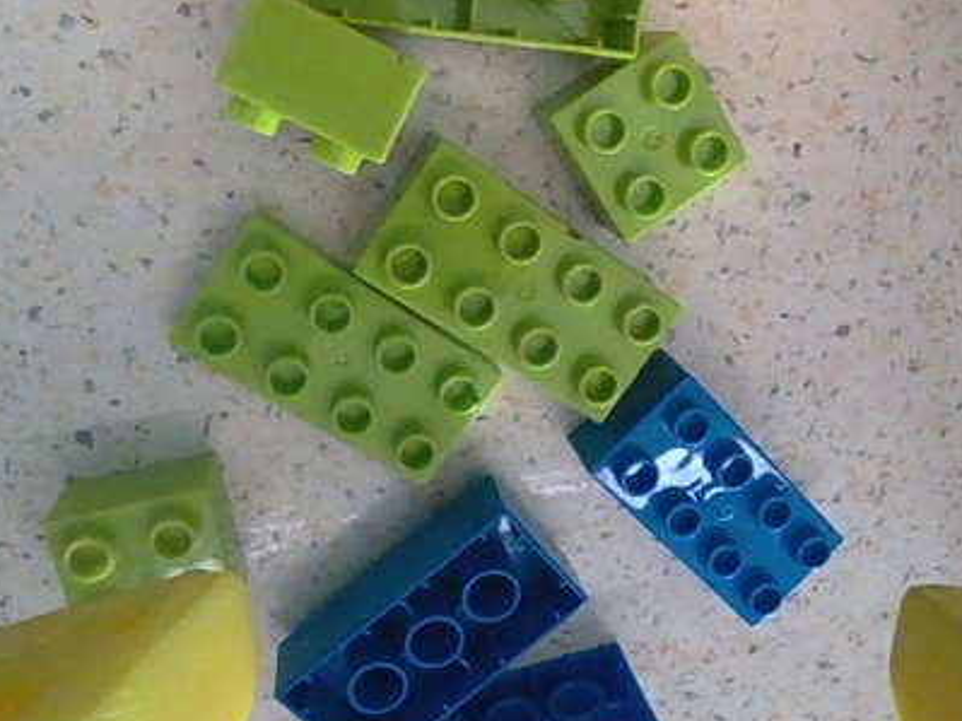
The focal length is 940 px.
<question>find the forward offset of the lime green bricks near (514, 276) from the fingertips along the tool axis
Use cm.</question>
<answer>Something like 10.4 cm.</answer>
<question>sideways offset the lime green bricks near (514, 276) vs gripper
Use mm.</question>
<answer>Roughly 12 mm left for the lime green bricks near (514, 276).</answer>
